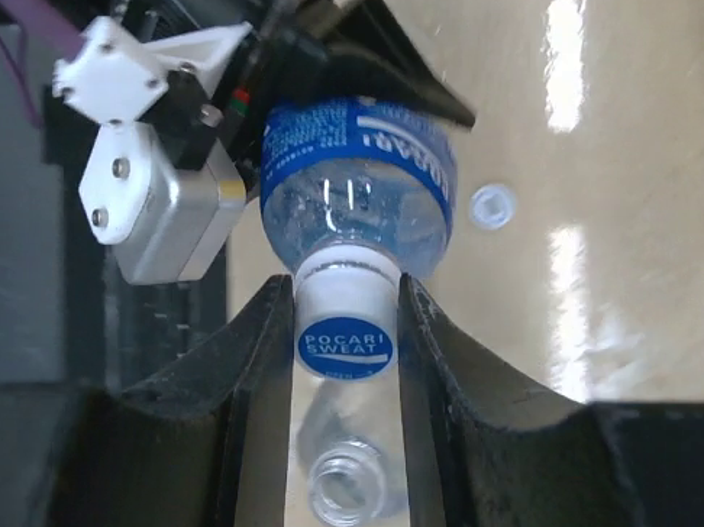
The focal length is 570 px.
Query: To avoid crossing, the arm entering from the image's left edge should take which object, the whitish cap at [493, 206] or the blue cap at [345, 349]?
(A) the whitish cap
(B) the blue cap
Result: B
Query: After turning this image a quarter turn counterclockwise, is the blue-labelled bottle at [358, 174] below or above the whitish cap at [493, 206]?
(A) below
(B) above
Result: A
